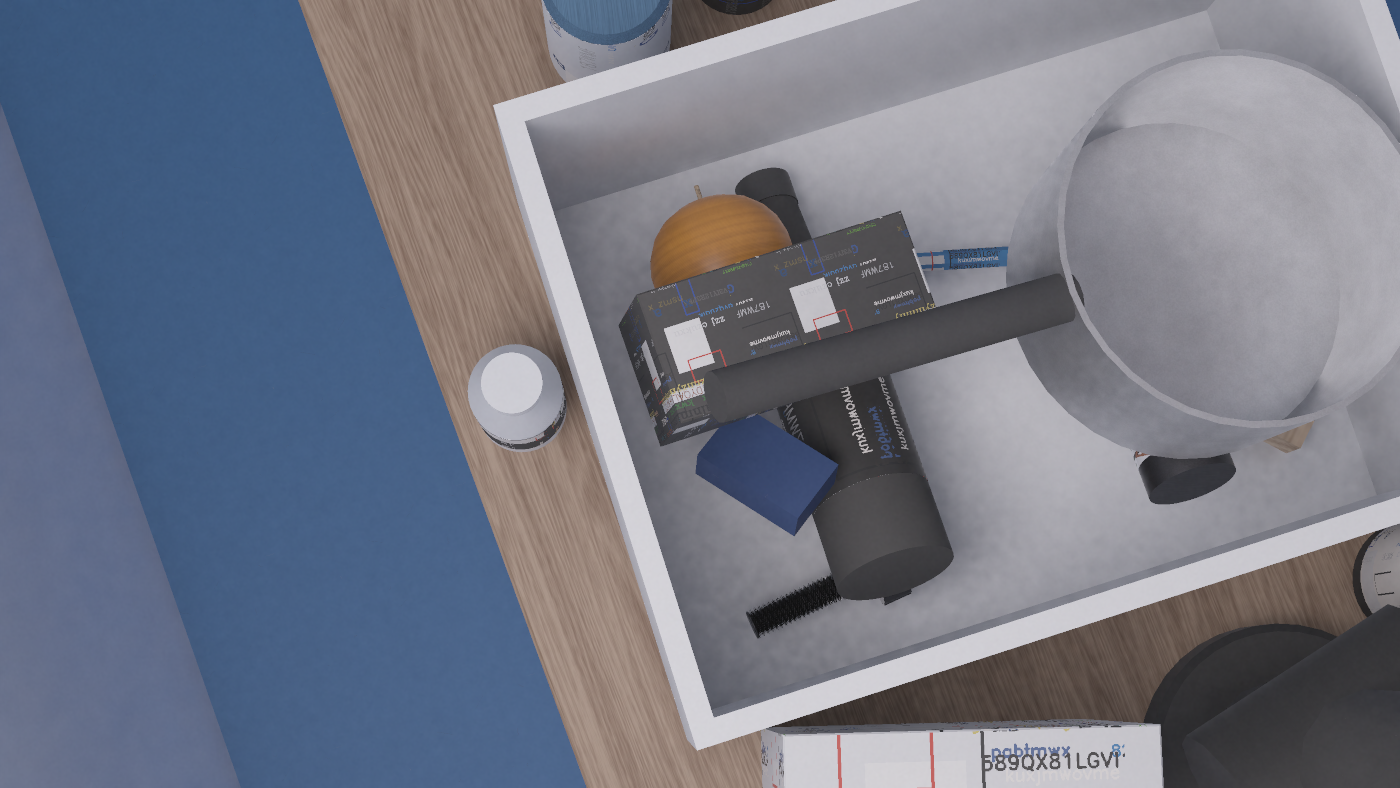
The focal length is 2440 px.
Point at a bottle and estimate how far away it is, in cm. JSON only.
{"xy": [517, 397], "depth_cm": 119.2}
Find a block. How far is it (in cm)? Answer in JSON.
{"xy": [767, 471], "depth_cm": 117.6}
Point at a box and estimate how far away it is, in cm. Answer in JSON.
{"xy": [765, 313], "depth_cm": 112.3}
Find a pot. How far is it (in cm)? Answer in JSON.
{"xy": [1174, 267], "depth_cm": 115.1}
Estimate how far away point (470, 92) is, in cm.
131.8
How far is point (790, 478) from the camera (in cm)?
117.5
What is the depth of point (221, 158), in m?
2.189
